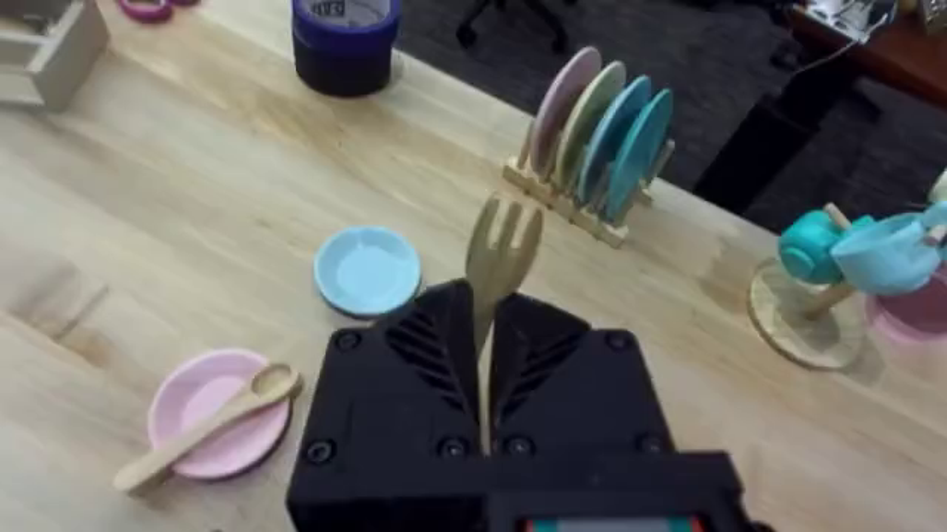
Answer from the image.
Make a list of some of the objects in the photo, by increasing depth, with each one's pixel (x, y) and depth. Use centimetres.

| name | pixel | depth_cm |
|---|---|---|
| teal cup | [890, 256] | 33.9 |
| wooden spoon | [274, 383] | 34.4 |
| pink plate | [200, 386] | 34.5 |
| light blue plate | [360, 271] | 41.6 |
| light blue plate | [611, 129] | 41.8 |
| colored toy plate | [592, 104] | 42.5 |
| teal cup | [805, 246] | 42.7 |
| light blue plate | [644, 141] | 43.1 |
| wooden cup stand | [52, 46] | 43.5 |
| colored toy plate | [585, 65] | 43.7 |
| wooden cup stand | [816, 327] | 46.3 |
| blue tape roll | [342, 48] | 47.9 |
| wooden cup stand | [517, 170] | 49.3 |

